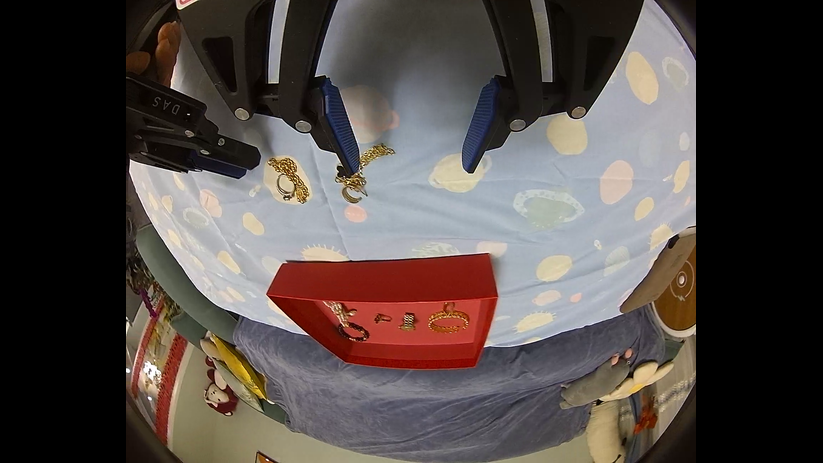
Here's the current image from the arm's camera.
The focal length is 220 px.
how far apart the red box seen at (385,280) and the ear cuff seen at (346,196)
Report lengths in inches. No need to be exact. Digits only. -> 3
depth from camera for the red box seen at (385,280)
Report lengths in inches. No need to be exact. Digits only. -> 8
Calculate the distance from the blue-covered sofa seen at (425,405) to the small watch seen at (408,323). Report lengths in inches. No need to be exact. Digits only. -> 37
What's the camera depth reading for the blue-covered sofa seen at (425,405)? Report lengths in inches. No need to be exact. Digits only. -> 32
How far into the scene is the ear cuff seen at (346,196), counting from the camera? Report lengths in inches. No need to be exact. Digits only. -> 7
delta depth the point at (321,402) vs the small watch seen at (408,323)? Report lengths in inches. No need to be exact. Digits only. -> 24
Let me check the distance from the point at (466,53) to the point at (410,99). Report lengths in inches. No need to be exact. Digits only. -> 2
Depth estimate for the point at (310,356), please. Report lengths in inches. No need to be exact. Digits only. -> 29
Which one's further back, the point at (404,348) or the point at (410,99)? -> point at (404,348)
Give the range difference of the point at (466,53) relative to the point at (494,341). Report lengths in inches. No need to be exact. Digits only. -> -9
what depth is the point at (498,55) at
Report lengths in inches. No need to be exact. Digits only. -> 4
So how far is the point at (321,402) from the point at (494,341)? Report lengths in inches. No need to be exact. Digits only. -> 48
